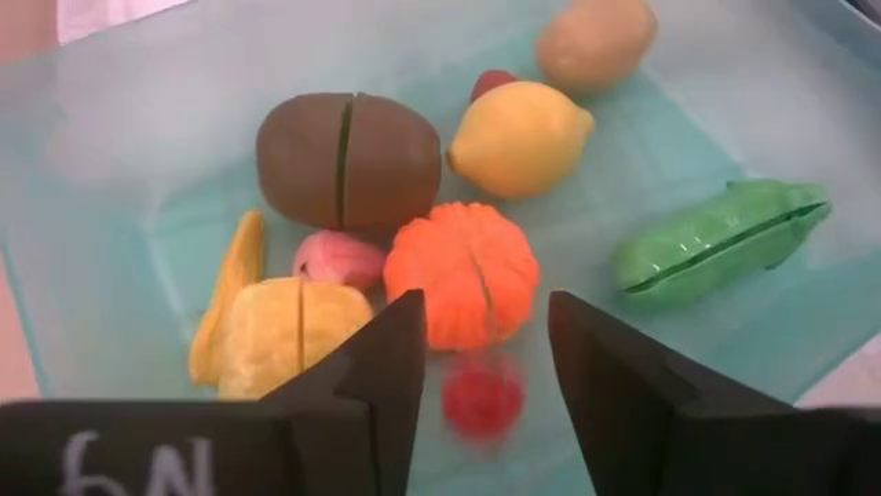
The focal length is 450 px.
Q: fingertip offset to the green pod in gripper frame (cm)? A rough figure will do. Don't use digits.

Nine centimetres to the right, zero centimetres up, five centimetres forward

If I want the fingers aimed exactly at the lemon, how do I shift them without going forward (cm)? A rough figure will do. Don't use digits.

Two centimetres to the right, four centimetres up

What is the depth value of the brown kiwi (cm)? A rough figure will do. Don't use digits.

Fourteen centimetres

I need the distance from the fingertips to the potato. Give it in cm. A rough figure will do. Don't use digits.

Fourteen centimetres

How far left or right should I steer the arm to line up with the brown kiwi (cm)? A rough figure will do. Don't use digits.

Four centimetres to the left

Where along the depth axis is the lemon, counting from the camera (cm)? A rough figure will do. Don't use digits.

Sixteen centimetres

